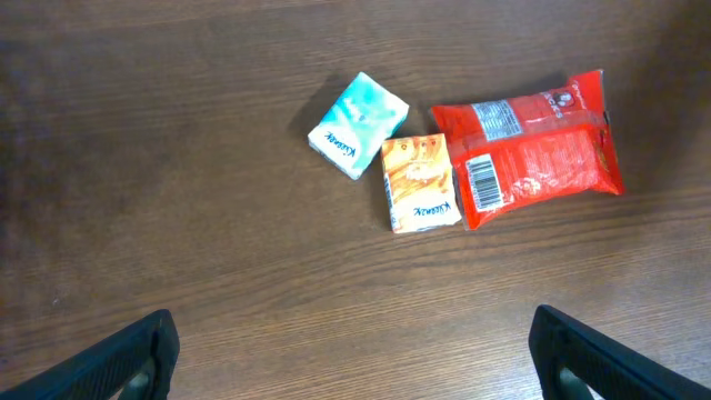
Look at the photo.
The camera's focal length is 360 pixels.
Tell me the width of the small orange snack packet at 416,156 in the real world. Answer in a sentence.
The span of the small orange snack packet at 416,156 from edge to edge is 2.1 inches.

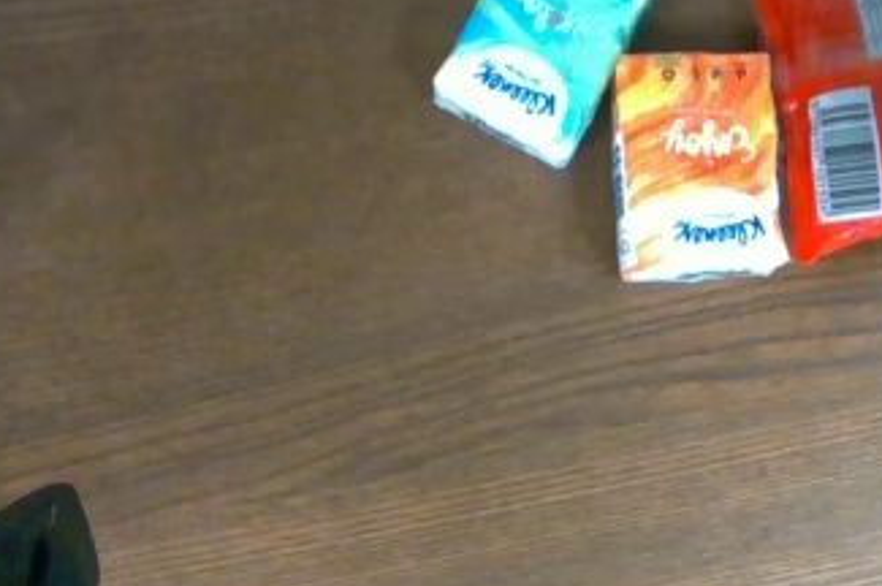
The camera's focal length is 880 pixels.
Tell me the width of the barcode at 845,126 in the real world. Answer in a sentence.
The span of the barcode at 845,126 from edge to edge is 0.8 inches.

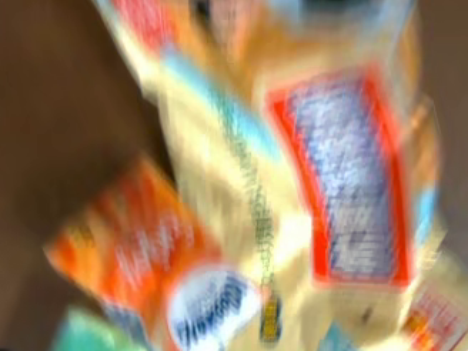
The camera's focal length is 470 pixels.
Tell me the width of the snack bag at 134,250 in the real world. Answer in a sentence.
The span of the snack bag at 134,250 from edge to edge is 1.9 inches.

